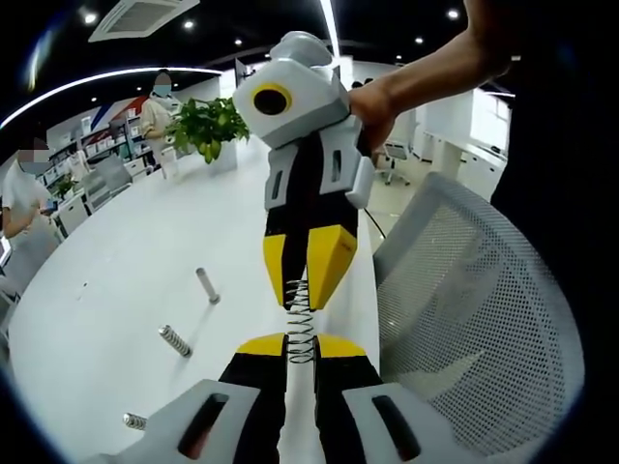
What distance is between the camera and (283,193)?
0.467 ft

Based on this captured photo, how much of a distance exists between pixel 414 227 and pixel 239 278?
268mm

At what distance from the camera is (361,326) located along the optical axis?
8.78 inches

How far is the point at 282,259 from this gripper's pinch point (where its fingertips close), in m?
0.051

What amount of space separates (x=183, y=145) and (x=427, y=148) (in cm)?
457.3

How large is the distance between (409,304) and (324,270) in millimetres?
194

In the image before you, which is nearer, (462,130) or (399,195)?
(399,195)

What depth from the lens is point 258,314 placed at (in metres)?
0.241

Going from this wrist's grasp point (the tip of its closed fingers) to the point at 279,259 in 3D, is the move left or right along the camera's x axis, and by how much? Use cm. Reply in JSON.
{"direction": "left", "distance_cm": 1.9}

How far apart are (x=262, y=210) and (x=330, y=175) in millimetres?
359

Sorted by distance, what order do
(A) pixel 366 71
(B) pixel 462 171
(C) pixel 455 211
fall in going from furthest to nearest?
(A) pixel 366 71, (B) pixel 462 171, (C) pixel 455 211

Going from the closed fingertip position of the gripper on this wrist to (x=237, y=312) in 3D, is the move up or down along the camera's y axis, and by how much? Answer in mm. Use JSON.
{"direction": "down", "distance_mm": 35}

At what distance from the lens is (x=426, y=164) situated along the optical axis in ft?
11.774

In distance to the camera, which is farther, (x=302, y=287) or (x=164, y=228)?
(x=164, y=228)

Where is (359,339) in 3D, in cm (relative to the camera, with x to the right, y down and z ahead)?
(6.3, 11.3, 20.9)

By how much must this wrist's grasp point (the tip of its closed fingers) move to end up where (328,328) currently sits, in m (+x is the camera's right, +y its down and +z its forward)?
(0.025, 0.044, 0.109)

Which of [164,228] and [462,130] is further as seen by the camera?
[462,130]

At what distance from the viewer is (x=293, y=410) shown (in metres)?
0.146

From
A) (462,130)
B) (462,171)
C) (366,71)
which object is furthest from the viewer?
(366,71)

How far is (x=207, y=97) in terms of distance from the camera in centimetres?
442.1

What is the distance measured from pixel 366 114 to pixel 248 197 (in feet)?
1.366

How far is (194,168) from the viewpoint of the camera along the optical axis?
0.862m

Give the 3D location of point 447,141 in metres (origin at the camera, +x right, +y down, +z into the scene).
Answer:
(2.237, -1.556, 2.338)

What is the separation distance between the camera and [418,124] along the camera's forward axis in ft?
11.671

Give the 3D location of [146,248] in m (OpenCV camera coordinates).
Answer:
(-0.353, 0.018, 0.357)

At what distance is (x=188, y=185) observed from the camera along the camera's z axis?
661 millimetres

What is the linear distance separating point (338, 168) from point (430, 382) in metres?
0.222
